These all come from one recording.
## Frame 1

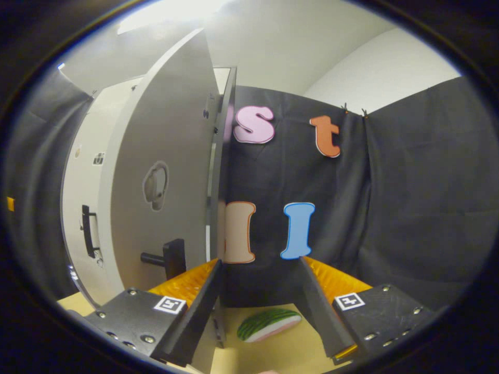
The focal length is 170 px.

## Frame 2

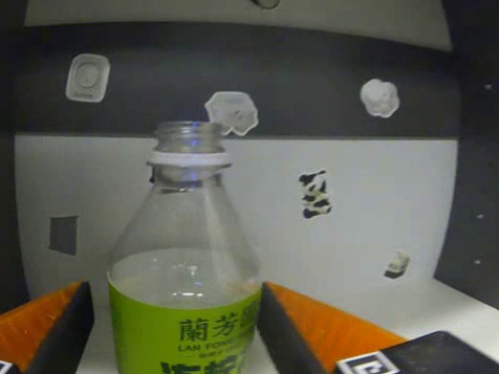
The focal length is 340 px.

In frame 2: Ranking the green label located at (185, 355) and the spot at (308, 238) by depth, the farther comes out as the spot at (308, 238).
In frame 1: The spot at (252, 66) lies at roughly 147.8 centimeters from the camera.
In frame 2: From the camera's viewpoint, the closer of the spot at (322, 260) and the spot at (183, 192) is the spot at (183, 192).
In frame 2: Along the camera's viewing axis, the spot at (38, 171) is 24.3 centimeters out.
